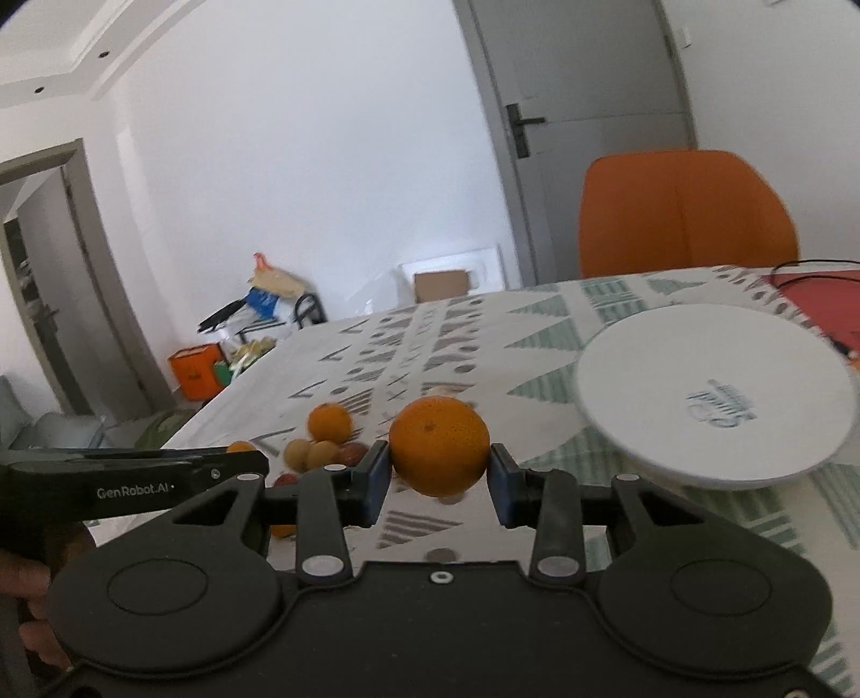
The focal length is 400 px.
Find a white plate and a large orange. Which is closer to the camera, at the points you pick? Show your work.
White plate: at (718, 396), depth: about 23.9 cm
Large orange: at (437, 437), depth: about 11.9 cm
Compare the depths: 11.9 < 23.9
Closer to the camera: large orange
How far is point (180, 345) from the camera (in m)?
2.36
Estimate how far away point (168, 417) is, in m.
2.25
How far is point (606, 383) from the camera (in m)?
0.26
